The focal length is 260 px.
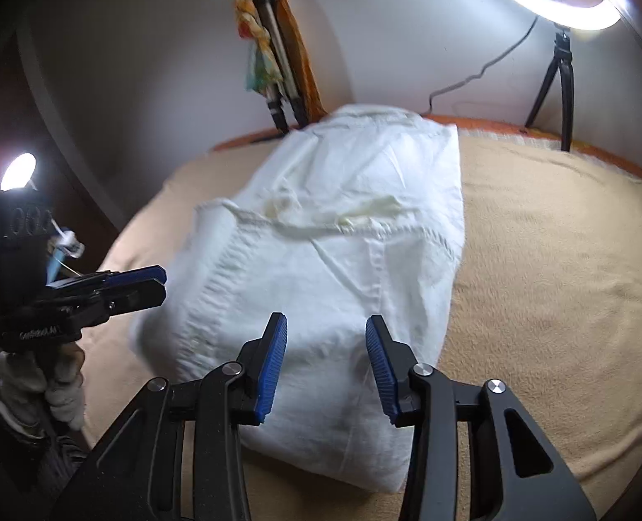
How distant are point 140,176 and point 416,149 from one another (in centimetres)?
112.9

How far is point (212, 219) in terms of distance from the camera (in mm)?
195

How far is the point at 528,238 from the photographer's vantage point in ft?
0.554

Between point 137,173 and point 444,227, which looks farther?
point 137,173

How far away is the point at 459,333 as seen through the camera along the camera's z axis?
0.145 m

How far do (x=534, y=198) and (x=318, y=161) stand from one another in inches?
10.38

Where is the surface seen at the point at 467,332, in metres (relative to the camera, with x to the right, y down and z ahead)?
(0.096, 0.048, 0.143)

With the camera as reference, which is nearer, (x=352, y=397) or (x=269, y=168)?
(x=352, y=397)

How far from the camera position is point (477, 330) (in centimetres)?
14.1

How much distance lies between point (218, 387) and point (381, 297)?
0.341 feet

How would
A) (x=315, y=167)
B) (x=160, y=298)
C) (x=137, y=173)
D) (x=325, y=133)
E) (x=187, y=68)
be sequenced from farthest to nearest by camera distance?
(x=137, y=173) > (x=187, y=68) > (x=325, y=133) > (x=315, y=167) > (x=160, y=298)

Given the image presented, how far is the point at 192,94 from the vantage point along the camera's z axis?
488mm

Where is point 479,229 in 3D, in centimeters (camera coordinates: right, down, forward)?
(13.8, -2.6, 19.0)

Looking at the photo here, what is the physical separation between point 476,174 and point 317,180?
0.604 ft

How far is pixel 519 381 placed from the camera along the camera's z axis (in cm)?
11.1

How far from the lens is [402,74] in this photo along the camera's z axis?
0.335 metres

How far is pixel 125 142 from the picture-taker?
72.2 centimetres
